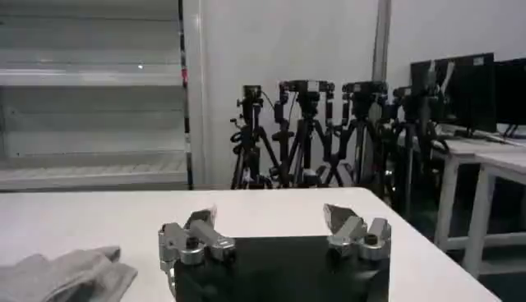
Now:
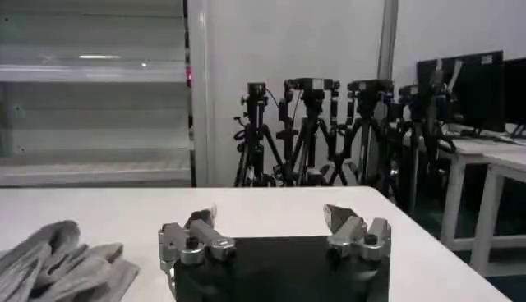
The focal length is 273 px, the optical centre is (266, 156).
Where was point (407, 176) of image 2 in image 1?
[401, 176]
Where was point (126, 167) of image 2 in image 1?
[123, 169]
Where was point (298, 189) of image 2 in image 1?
[295, 191]
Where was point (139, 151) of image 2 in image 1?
[136, 154]
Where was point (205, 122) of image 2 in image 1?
[202, 124]
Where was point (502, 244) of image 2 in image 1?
[496, 242]
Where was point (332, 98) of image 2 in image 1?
[327, 100]
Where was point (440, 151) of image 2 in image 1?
[434, 151]
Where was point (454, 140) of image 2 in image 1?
[447, 141]
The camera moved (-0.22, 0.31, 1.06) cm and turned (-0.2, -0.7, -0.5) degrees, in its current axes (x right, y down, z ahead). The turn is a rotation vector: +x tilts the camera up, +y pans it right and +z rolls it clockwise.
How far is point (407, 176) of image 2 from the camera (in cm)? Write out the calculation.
In image 1: (401, 176)
Lens distortion: small
Without the rotation = (401, 176) rotated by (0.2, 0.7, 0.5) degrees = (405, 176)
Parallax in x = 405 - 407 = -2 px, too small to triangulate
Depth by eye ≈ 126.8 cm
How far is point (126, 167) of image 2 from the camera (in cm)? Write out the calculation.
In image 1: (123, 169)
Lens distortion: small
Without the rotation = (123, 169) rotated by (0.2, 0.7, 0.5) degrees = (127, 167)
Parallax in x = 127 - 126 = 1 px, too small to triangulate
Depth by eye ≈ 110.0 cm
